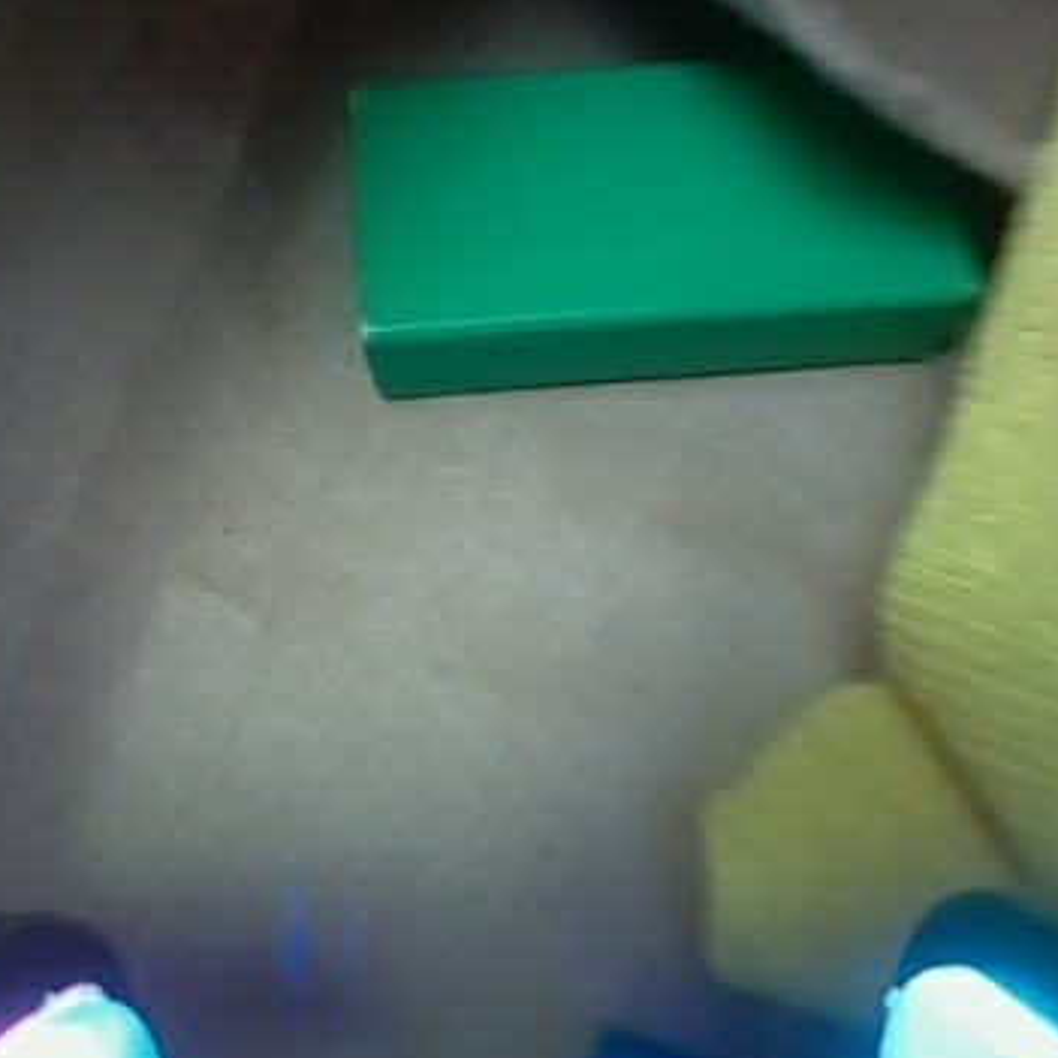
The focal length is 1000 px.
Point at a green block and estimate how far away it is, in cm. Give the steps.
Position in the image: (673, 215)
Opposite edges: (355, 244), (965, 198)
Size in pixels = √((965 - 355)² + (244 - 198)²) = 612 px
Actual size ≈ 6.1 cm
Distance = focal length · actual size / size in pixels = 1000 · 6.1 / 612 = 10.0 cm
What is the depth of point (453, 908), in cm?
9.9
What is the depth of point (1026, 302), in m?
0.082
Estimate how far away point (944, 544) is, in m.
0.084
